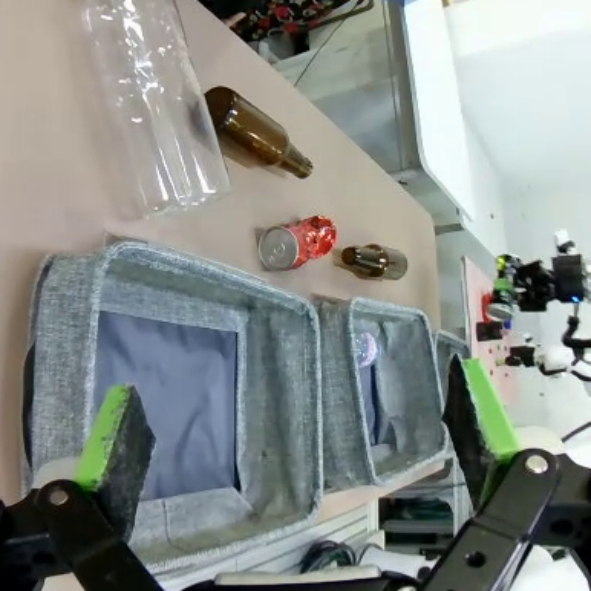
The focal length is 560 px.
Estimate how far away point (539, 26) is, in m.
1.971
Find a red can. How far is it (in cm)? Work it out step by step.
Position in the image: (288, 247)
Edges: (293, 224), (302, 262)
Span in the image = √((302 - 293)² + (262 - 224)²) = 39 px
Real span ≈ 4.3 cm
Depth = focal length · real span / span in the image = 560 · 4.3 / 39 = 61.7 cm
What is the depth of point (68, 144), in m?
0.418
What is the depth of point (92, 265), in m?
0.337
